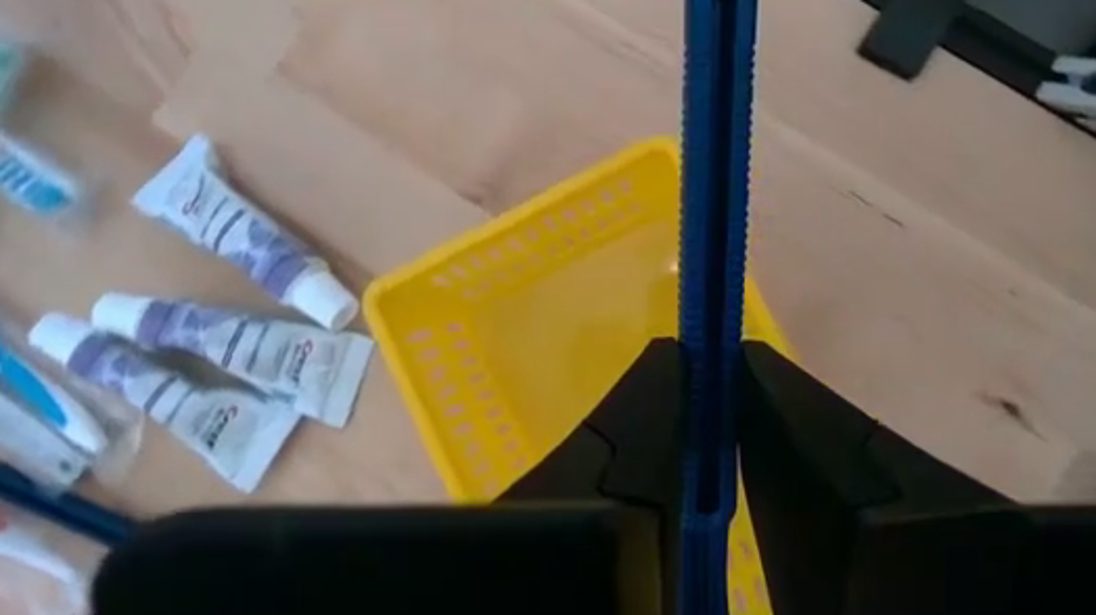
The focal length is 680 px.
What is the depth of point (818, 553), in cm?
6.6
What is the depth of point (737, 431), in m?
0.10
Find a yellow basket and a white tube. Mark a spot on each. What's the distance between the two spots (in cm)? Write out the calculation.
Yellow basket: at (515, 319), depth ≈ 26.7 cm
White tube: at (302, 360), depth ≈ 26.4 cm
Gap across the image ≈ 8.5 cm
Depth gap = 26.7 - 26.4 = 0.3 cm
Distance = √(gap across the image² + depth gap²) = √(8.5² + 0.3²) = 8.5 cm
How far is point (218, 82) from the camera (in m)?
0.28
